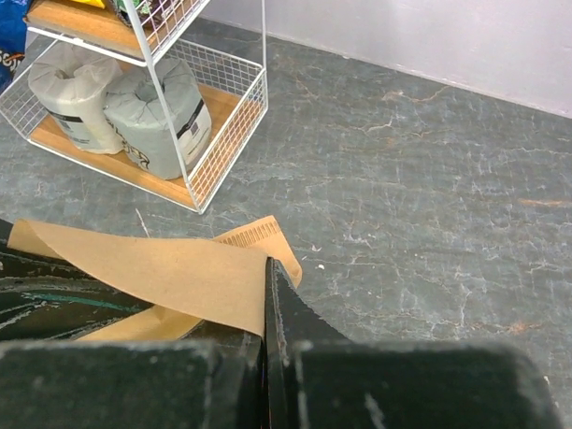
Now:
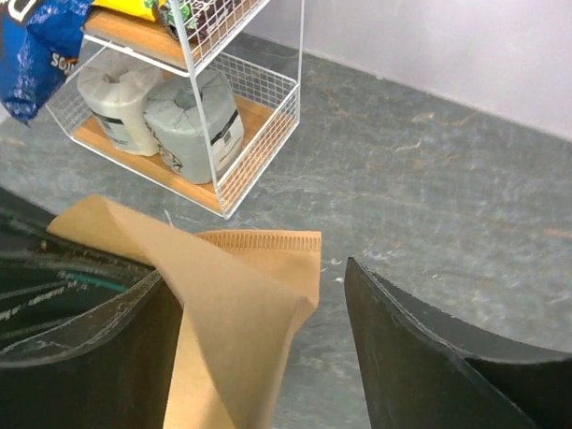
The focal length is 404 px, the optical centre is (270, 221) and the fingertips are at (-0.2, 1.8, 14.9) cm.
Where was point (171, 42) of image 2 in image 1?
[124, 30]
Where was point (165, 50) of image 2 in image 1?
[119, 38]
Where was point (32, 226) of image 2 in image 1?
out of view
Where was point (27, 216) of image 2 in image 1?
out of view
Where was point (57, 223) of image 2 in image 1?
[14, 237]
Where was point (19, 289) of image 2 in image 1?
out of view
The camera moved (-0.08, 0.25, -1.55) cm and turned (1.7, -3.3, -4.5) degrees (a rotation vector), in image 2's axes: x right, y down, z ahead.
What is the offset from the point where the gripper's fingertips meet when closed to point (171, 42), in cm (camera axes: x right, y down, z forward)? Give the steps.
In image 1: (124, 30)
Lens distortion: small
Corrected for the turn = (124, 30) rotated by (-1.7, 3.3, 4.5) degrees = (166, 38)
Parallax in x = 166 - 171 = -5 px, too small to triangulate
Depth ≈ 33.8 cm
Right of the camera = (x - centre x) · depth / focal length = (171 - 270) · 33.8 / 404 = -8.3 cm
Down from the camera = (y - centre y) · depth / focal length = (42 - 221) · 33.8 / 404 = -15.0 cm
From the fingertips = (right, down, depth) - fingertips = (-8.3, -15.0, 33.8) - (-0.2, 1.8, 14.9) = (-8.1, -16.8, 18.9) cm
Between the fingers? no
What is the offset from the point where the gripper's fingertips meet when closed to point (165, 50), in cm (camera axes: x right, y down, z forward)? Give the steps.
In image 1: (119, 38)
Lens distortion: small
Corrected for the turn = (119, 38) rotated by (-1.7, 3.3, 4.5) degrees = (161, 45)
Parallax in y = 45 - 50 = -5 px, too small to triangulate
Depth ≈ 33.7 cm
Right of the camera = (x - centre x) · depth / focal length = (165 - 270) · 33.7 / 404 = -8.8 cm
Down from the camera = (y - centre y) · depth / focal length = (50 - 221) · 33.7 / 404 = -14.3 cm
From the fingertips = (right, down, depth) - fingertips = (-8.8, -14.3, 33.7) - (-0.2, 1.8, 14.9) = (-8.6, -16.1, 18.8) cm
Between the fingers? no
